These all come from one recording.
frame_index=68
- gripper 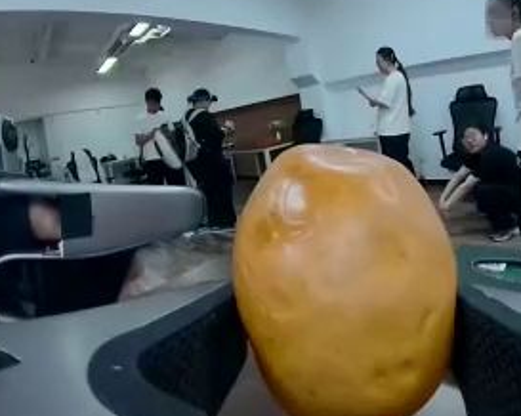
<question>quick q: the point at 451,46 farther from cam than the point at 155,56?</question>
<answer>no</answer>
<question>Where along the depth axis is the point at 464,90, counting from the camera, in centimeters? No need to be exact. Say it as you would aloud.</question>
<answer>two hundred forty-four centimetres</answer>
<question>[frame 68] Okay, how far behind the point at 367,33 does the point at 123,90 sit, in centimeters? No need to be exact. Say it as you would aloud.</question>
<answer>five hundred fifty-eight centimetres</answer>
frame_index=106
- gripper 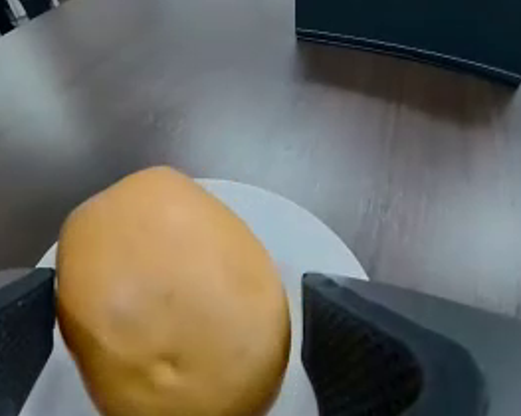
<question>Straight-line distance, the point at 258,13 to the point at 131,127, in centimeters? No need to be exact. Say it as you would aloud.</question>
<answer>twenty-five centimetres</answer>
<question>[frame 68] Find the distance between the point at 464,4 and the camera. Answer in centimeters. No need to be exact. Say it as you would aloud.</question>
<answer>two hundred ten centimetres</answer>
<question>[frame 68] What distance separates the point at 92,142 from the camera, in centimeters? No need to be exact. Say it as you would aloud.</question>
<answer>seven hundred ninety-five centimetres</answer>
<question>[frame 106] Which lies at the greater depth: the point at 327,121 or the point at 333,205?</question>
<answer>the point at 327,121</answer>
